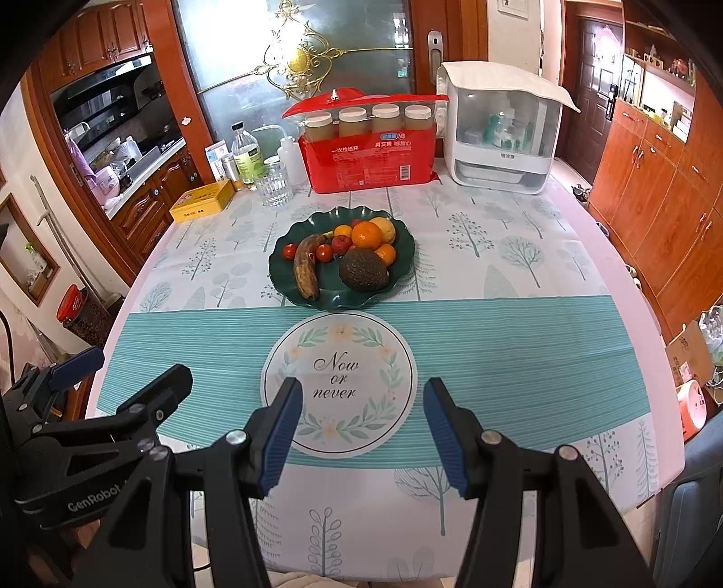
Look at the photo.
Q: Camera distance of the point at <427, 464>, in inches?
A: The distance between the lens and the point at <427, 464> is 10.7 in.
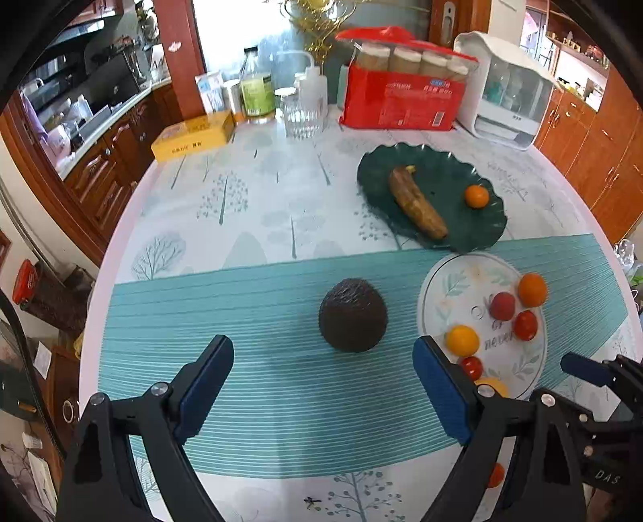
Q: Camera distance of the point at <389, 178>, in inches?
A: The distance between the lens and the point at <389, 178> is 12.9 in.
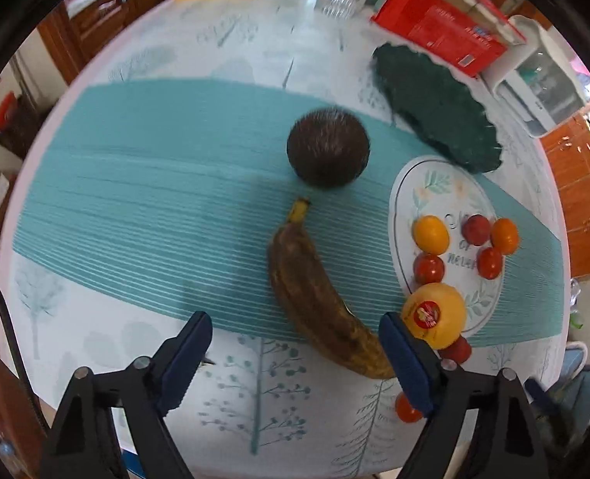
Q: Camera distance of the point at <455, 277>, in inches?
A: The distance between the lens and the point at <455, 277> is 8.0 in.
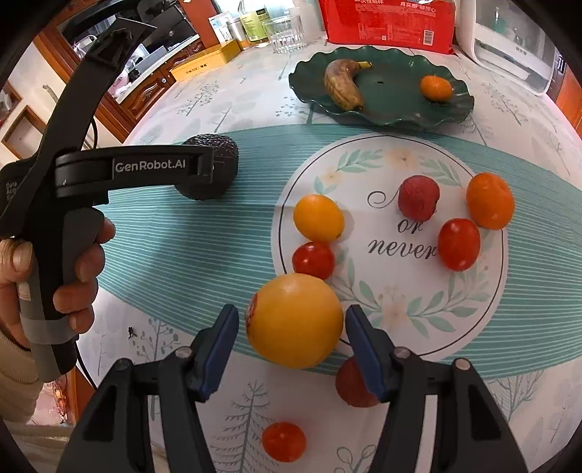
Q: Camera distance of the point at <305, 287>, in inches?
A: The distance between the lens and the point at <305, 287> is 4.3 in.
